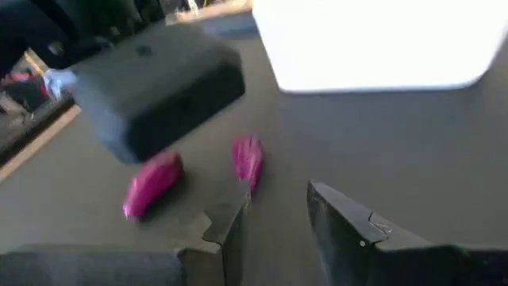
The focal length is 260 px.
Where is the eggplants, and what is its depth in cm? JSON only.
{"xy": [249, 160], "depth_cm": 18.4}
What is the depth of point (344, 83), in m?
0.230
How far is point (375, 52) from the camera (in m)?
0.204
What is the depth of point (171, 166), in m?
0.195
